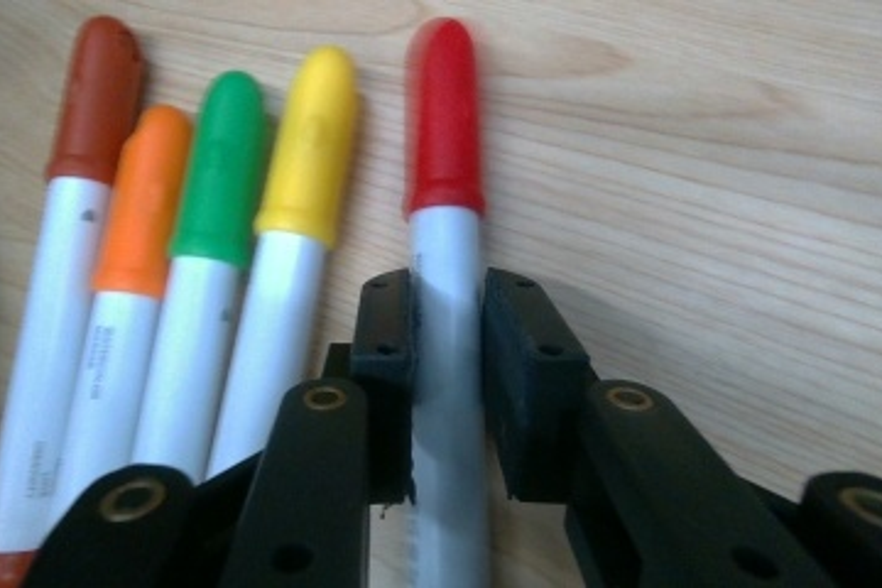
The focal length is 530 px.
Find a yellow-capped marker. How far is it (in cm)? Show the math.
Pixel: (305, 148)
Edges: (255, 258), (323, 271)
Span in pixels = sqrt((323 - 255)**2 + (271 - 258)**2) = 69 px
True span ~ 1.4 cm
Distance from the camera = focal length * true span / span in pixels = 530 * 1.4 / 69 = 10.8 cm
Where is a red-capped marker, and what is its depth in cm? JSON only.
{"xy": [444, 121], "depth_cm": 11.3}
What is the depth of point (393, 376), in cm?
7.3
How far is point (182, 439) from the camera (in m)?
0.11
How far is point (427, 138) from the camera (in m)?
0.11
